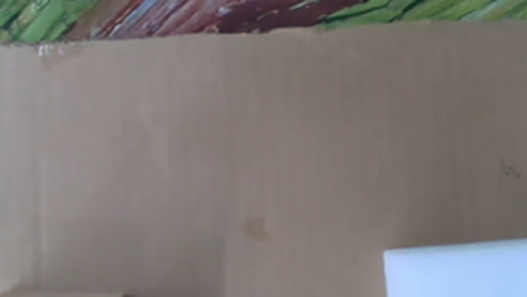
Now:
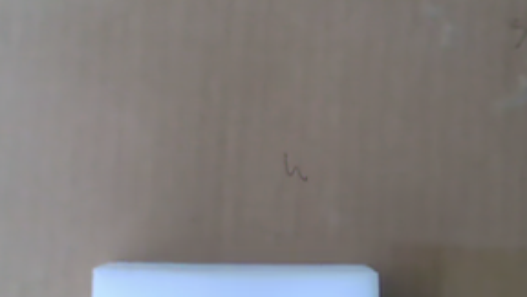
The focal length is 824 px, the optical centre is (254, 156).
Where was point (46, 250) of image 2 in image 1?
[337, 246]
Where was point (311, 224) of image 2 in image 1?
[525, 208]
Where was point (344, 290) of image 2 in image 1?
out of view
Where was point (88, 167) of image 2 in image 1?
[359, 183]
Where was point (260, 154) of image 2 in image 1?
[482, 161]
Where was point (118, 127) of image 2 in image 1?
[376, 152]
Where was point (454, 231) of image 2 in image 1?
out of view
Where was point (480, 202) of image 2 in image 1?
out of view
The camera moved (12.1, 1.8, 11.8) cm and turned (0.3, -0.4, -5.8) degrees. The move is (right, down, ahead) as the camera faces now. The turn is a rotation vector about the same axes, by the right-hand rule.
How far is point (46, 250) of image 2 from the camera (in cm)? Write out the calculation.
In image 1: (337, 246)
Lens distortion: small
With the camera's turn undone = (337, 246) rotated by (-0.3, 0.4, 5.8) degrees = (333, 259)
Disparity in x = 333 − 46 = 287 px
Pixels from centre = 333 − 254 = 79 px
Depth = (focal length × move right − pixels from centre × move ahead) ÷ disparity = (824 × 12.1 − 79 × 11.8) ÷ 287 = (9970.4 − 932.2) ÷ 287 = 9038.2 ÷ 287 = 31.5 cm
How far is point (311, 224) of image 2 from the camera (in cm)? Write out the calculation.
In image 1: (525, 208)
Lens distortion: small
With the camera's turn undone = (525, 208) rotated by (-0.3, 0.4, 5.8) degrees = (525, 240)
Disparity in x = 525 − 311 = 214 px
Pixels from centre = 525 − 254 = 271 px
Depth = (focal length × move right − pixels from centre × move ahead) ÷ disparity = (824 × 12.1 − 271 × 11.8) ÷ 214 = (9970.4 − 3197.8) ÷ 214 = 6772.6 ÷ 214 = 31.6 cm
